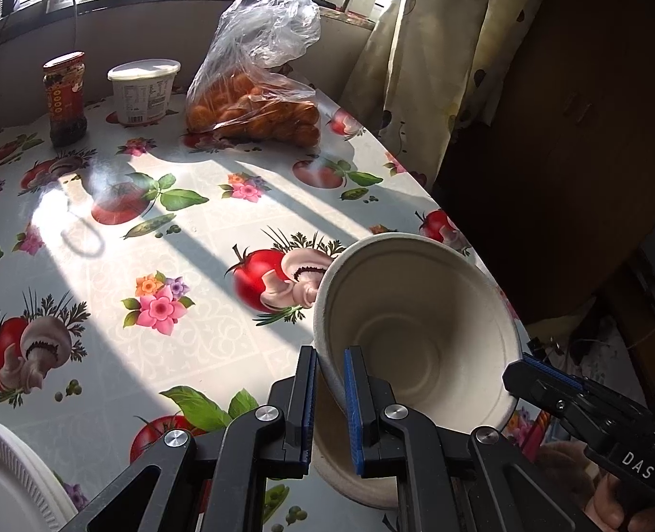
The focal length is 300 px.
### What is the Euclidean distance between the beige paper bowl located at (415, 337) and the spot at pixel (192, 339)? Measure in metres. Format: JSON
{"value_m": 0.156}

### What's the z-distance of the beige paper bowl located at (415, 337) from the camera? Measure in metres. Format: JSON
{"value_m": 0.186}

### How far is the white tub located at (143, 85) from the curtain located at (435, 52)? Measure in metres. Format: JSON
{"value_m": 0.517}

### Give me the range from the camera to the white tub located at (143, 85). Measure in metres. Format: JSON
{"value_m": 0.299}

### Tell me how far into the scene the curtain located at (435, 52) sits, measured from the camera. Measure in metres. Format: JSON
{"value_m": 0.441}

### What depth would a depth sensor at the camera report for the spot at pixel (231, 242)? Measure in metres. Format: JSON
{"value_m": 0.261}

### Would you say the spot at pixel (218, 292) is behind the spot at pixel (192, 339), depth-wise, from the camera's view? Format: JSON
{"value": true}

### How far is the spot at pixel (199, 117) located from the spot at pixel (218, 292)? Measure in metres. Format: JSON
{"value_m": 0.272}

